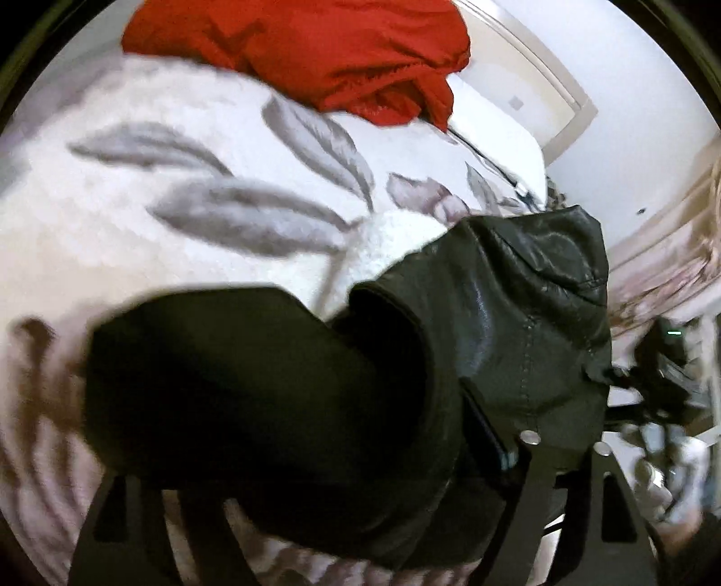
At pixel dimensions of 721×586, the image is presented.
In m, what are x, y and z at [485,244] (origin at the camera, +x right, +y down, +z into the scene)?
(0.090, -0.048, 0.187)

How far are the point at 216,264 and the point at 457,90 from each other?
956mm

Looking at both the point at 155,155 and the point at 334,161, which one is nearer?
the point at 155,155

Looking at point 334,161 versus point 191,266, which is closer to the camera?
point 191,266

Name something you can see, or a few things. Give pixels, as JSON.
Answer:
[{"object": "black leather jacket", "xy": [495, 342]}, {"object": "red garment", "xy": [324, 49]}]

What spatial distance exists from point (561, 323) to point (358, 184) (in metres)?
0.28

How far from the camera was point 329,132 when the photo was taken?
1.182 ft

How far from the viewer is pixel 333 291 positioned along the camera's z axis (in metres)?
0.22

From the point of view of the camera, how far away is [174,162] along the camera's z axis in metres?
0.21

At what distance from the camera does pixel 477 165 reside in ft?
2.14

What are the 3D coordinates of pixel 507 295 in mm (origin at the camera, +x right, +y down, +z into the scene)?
(104, -10, 182)

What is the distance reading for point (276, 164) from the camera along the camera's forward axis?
0.28 metres

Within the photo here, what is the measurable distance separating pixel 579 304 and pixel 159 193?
37.7 centimetres

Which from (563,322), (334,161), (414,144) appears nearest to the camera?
(563,322)

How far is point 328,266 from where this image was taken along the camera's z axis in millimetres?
253

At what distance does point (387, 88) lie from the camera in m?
0.43

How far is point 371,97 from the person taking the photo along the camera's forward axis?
42.4 centimetres

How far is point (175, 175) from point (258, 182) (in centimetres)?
9.0
